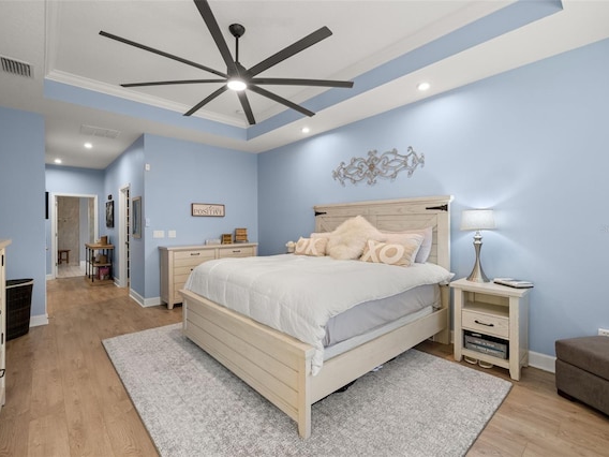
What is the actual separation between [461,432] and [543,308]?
59.9 inches

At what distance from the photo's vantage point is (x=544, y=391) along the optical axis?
223 cm

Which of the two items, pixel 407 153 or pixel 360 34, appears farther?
pixel 407 153

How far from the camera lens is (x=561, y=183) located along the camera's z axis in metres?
2.53

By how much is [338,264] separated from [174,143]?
3.47 m

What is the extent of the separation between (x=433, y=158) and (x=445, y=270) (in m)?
1.25

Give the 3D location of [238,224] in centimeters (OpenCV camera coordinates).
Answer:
(-125, -7, 554)

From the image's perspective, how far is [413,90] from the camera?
10.4 feet

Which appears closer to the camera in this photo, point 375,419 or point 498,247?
point 375,419

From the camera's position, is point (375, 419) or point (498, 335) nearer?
point (375, 419)

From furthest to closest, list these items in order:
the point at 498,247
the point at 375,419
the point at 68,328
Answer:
1. the point at 68,328
2. the point at 498,247
3. the point at 375,419

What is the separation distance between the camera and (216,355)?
8.21ft

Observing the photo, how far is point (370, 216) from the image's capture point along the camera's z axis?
3.84m

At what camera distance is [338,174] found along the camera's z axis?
14.2 ft

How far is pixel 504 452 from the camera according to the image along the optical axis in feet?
5.35

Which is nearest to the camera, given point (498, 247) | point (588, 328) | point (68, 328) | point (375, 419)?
point (375, 419)

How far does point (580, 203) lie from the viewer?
244 centimetres

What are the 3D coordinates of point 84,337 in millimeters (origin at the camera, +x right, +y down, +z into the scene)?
(-2424, 1195, 3178)

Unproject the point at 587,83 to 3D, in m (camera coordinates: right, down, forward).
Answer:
(2.23, -1.15, 2.41)

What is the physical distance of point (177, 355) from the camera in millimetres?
2733

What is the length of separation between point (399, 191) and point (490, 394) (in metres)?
2.22

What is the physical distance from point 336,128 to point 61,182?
678cm

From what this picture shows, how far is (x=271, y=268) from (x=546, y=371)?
245 centimetres
